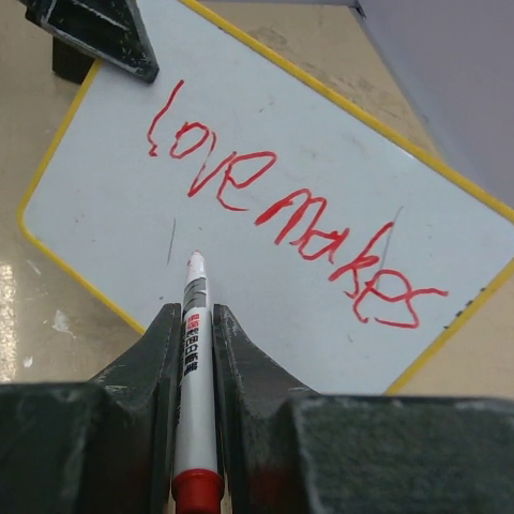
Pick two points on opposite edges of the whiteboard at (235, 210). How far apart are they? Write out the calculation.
Real span ≈ 29.1 cm
Opposite edges: (73, 104), (440, 345)
Apparent span = √((440 − 73)² + (345 − 104)²) = 439 px
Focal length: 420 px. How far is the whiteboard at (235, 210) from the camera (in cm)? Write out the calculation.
Distance = focal length × real span / apparent span = 420 × 29.1 / 439 = 27.8 cm
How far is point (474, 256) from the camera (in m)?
0.244
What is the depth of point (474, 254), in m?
0.244
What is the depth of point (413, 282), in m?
0.254
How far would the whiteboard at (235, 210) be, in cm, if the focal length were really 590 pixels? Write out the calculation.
Distance = focal length × real span / apparent span = 590 × 29.1 / 439 = 39.1 cm
